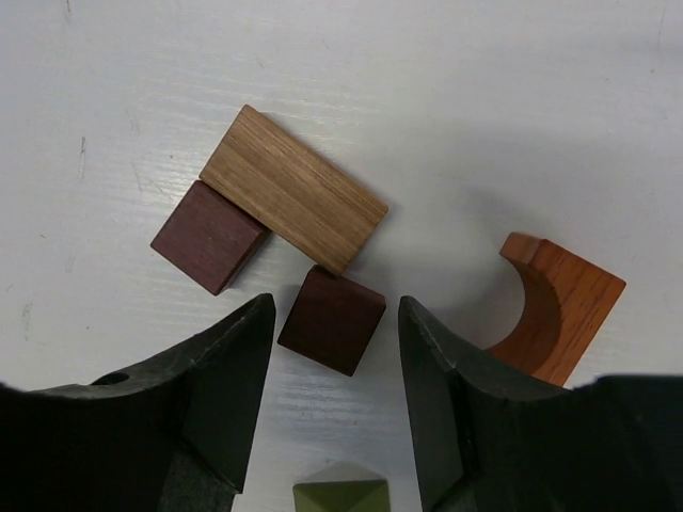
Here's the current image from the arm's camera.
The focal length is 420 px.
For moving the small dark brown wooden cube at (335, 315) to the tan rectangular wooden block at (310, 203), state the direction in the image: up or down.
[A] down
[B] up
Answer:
B
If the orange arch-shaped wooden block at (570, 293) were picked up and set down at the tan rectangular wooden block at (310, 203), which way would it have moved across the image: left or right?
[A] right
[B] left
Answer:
B
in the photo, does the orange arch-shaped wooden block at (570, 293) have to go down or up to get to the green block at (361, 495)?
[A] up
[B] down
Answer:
B
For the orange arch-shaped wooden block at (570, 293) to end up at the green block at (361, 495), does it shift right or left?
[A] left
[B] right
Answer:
A
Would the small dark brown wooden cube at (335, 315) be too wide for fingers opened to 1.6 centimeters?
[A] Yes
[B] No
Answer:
A
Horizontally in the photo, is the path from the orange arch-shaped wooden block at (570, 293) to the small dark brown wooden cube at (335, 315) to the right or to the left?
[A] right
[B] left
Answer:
B
